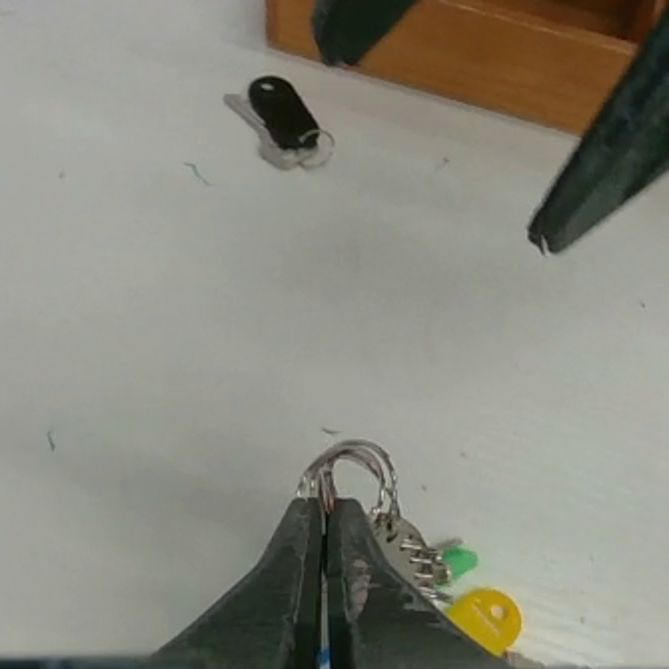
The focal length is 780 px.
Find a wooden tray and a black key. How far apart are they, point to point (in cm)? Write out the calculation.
Wooden tray: pixel (568, 42), depth ≈ 32.8 cm
Black key: pixel (282, 114), depth ≈ 35.4 cm
Difference in the image plane ≈ 12.5 cm
Depth difference = 35.4 − 32.8 = 2.6 cm
Straight-line distance = √(difference in the image plane² + depth difference²) = √(12.5² + 2.6²) = 12.8 cm
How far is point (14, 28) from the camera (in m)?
0.374
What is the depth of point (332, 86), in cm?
37.1
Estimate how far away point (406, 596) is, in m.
0.096
